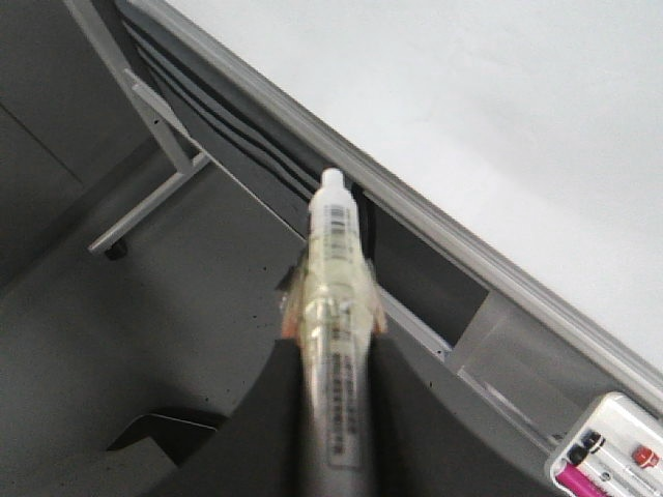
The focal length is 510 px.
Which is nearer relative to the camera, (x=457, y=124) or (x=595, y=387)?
(x=457, y=124)

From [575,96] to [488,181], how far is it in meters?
0.061

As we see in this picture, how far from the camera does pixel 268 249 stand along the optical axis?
4.015ft

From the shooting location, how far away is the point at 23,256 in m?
1.187

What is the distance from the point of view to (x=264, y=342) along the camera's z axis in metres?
1.140

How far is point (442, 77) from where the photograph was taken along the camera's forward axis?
10.65 inches

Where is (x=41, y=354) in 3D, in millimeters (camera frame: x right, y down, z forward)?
(-672, 268, 1171)

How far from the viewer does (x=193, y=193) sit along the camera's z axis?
4.265ft

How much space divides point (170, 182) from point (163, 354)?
0.410 m

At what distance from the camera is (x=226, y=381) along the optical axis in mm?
1115

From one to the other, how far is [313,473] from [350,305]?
0.036 metres

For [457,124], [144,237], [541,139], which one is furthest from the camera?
[144,237]

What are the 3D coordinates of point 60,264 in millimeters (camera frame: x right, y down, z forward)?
(-674, 66, 1253)

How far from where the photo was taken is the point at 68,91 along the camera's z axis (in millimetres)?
945

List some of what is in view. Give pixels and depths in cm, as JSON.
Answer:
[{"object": "marker", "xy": [337, 312], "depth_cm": 10.6}]

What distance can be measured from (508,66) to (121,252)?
3.864 feet

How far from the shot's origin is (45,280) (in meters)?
1.242

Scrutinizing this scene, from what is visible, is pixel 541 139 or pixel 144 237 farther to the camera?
pixel 144 237
